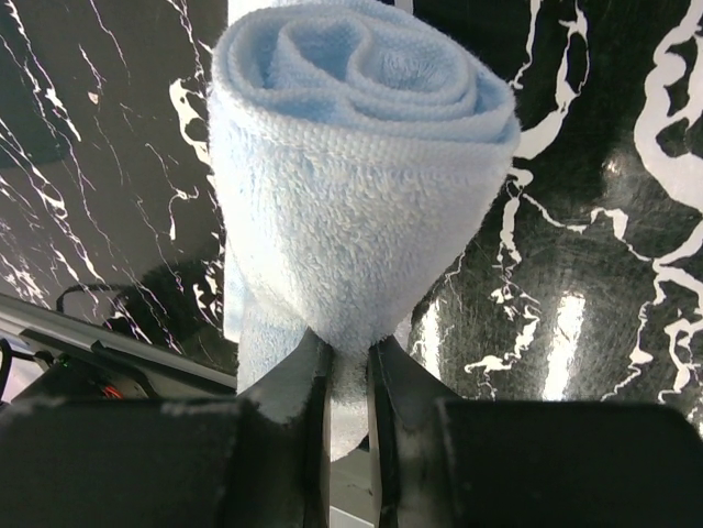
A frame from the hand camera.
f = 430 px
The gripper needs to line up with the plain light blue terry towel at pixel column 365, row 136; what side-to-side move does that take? 3 millimetres right
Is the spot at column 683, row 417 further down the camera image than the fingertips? yes
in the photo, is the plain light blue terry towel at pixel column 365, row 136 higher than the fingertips yes
